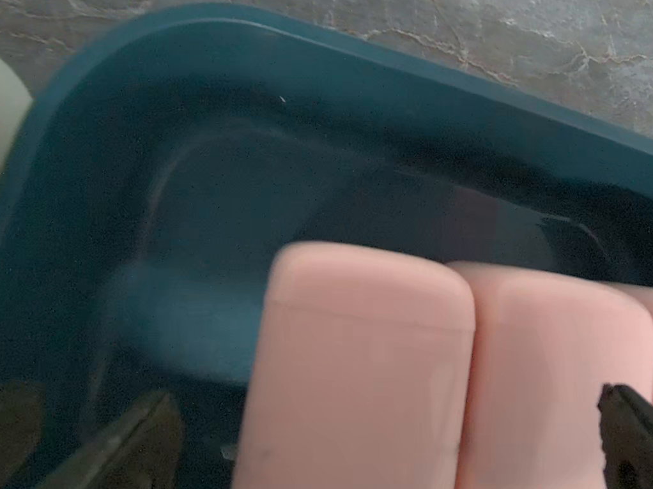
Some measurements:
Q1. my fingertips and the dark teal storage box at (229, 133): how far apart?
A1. Approx. 12.3 cm

